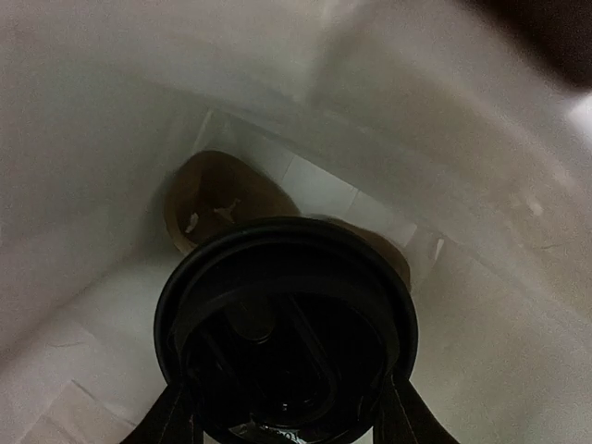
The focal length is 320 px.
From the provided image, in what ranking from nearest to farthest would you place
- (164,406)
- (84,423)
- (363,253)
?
(164,406), (363,253), (84,423)

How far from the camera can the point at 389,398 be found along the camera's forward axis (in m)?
0.072

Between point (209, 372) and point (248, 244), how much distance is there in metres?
0.039

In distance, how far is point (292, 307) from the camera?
85 mm

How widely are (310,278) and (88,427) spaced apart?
0.697 feet

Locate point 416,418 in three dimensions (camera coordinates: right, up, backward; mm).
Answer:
(30, -47, -62)

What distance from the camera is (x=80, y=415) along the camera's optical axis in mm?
163

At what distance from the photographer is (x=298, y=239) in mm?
87

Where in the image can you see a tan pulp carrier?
[208,199]

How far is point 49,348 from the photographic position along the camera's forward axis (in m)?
0.180

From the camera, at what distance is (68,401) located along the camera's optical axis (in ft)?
0.541

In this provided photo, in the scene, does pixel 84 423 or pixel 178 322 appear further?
pixel 84 423

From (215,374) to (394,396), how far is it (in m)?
0.051

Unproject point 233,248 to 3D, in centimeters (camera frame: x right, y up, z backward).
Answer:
(-1.6, -0.7, -8.8)

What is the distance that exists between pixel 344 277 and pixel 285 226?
21mm

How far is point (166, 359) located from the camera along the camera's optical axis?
0.090m

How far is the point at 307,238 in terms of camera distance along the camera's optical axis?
0.087m

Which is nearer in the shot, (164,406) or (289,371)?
(164,406)
